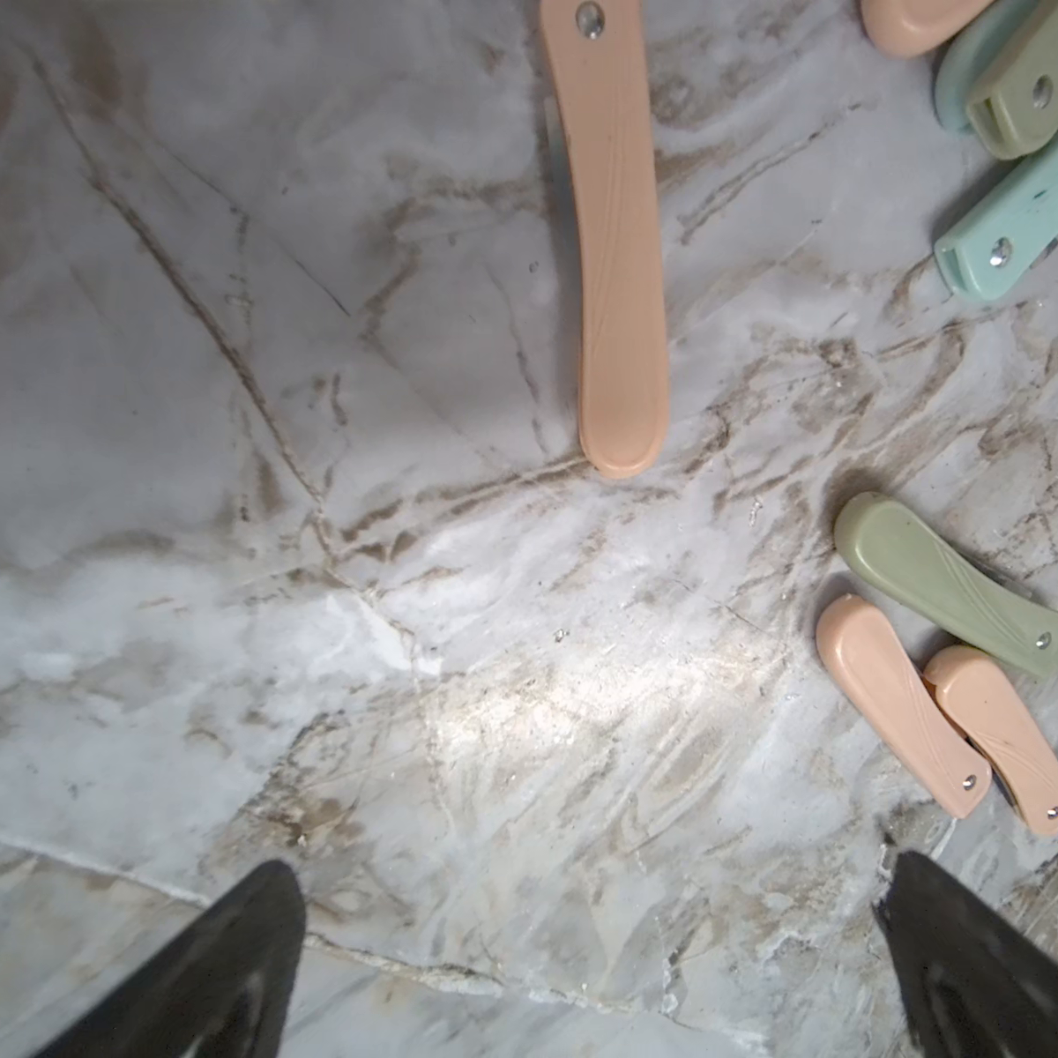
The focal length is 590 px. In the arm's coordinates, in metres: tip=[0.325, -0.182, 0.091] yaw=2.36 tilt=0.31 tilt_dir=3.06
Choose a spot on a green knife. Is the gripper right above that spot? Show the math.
Green knife: pixel (895, 553)
Spot straight below the gripper: (528, 664)
Gap right in the picture ≈ 0.106 m
Gap up in the picture ≈ 0.026 m
Picture right, in the arm's axes = (cos(yaw), sin(yaw)) = (cos(2.36), sin(2.36)) = (-0.710, 0.704)
Picture up, in the arm's axes = (-sin(yaw), cos(yaw)) = (-0.704, -0.710)
Move = gap right · picture right + gap up · picture up = 0.106 · (-0.710, 0.704) + 0.026 · (-0.704, -0.710) = (-0.094, 0.056) m
Goal = tip + move = (0.325, -0.182) + (-0.094, 0.056) = (0.231, -0.126) m
Length of the move = √((-0.094)² + 0.056²) = 0.109 m
Lined up (within 0.02 m)? 0.109 ≥ 0.02, so no
